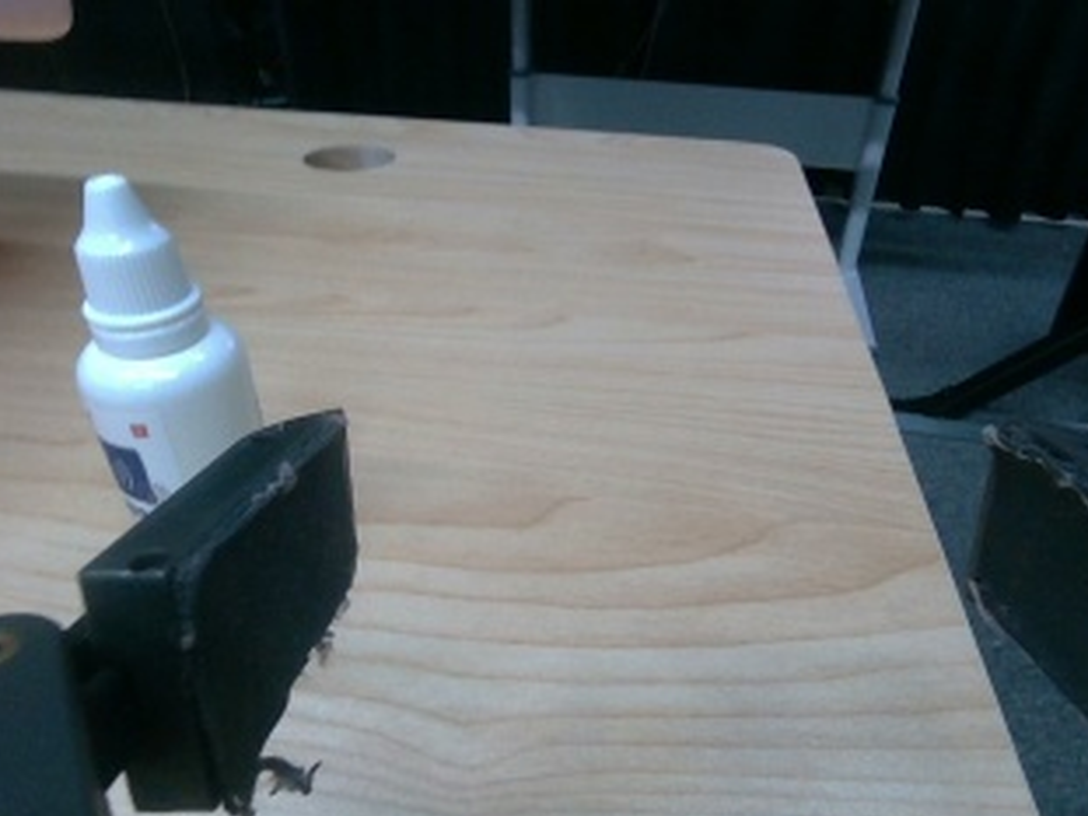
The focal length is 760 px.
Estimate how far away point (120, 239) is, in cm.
13.5
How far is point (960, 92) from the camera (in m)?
1.481
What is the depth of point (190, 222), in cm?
33.4
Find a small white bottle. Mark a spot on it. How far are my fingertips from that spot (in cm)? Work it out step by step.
Where the fingertips would meet: pixel (646, 478), depth ~ 11.2 cm
Small white bottle: pixel (169, 393), depth ~ 14.4 cm
Forward = object depth - fingertip depth = 14.4 - 11.2 = 3.2 cm
Right of the fingertips ~ -8.8 cm
Down from the fingertips ~ -1.4 cm
Straight-line distance = sqrt(forward**2 + right**2 + down**2) = sqrt(3.2**2 + (-8.8)**2 + (-1.4)**2) = 9.5 cm
